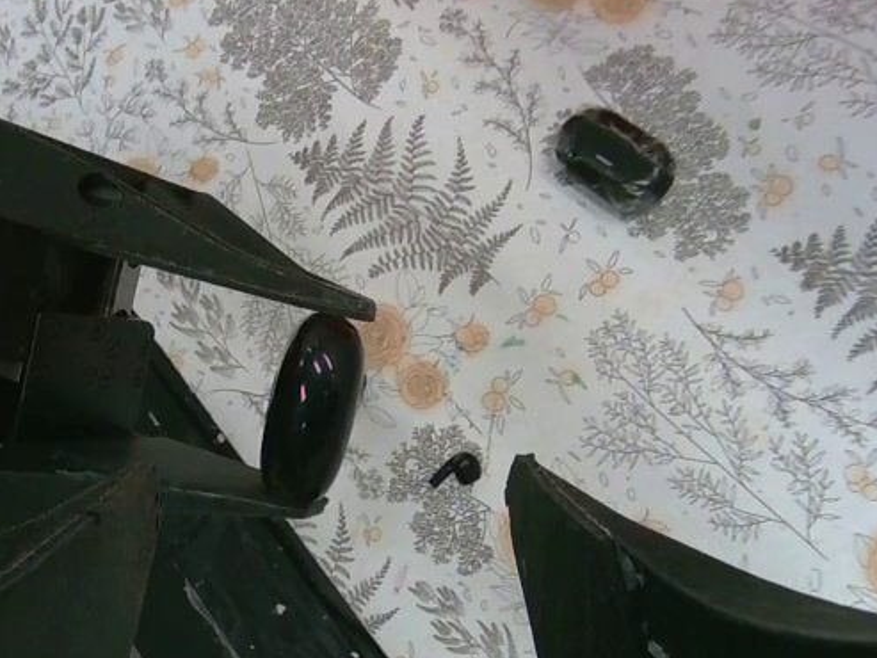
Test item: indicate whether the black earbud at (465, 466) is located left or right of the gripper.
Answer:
right
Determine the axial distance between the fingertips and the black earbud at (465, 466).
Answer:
roughly 133 millimeters
